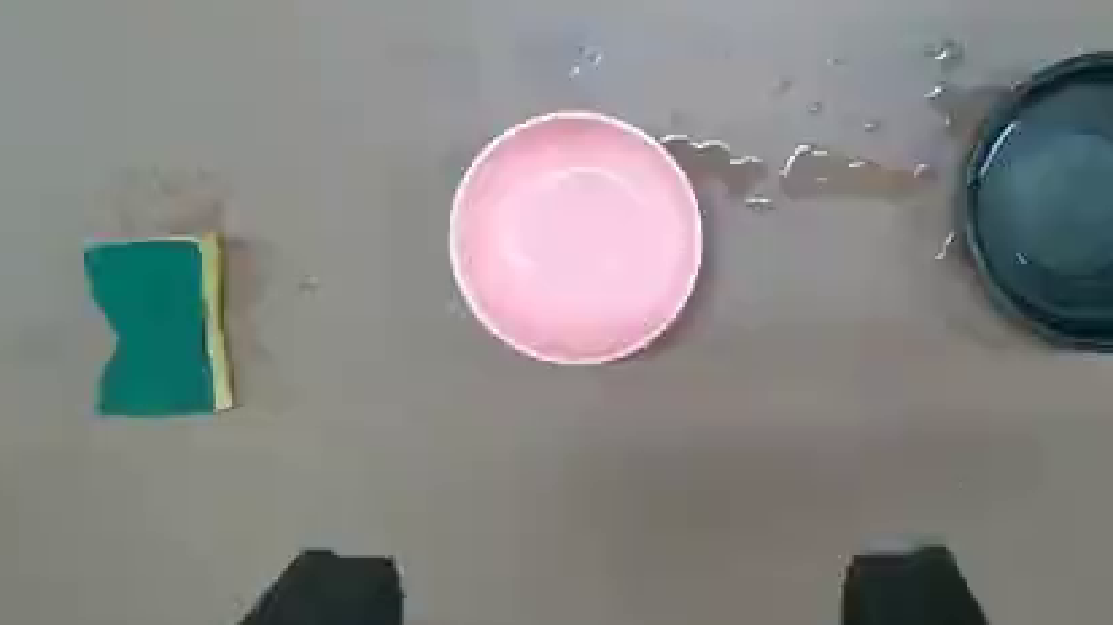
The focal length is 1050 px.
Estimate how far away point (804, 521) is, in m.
0.617
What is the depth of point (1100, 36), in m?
0.585
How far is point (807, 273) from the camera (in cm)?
60.3
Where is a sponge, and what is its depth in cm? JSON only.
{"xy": [157, 286], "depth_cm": 59.7}
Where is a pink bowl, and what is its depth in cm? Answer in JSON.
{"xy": [575, 238], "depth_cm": 59.1}
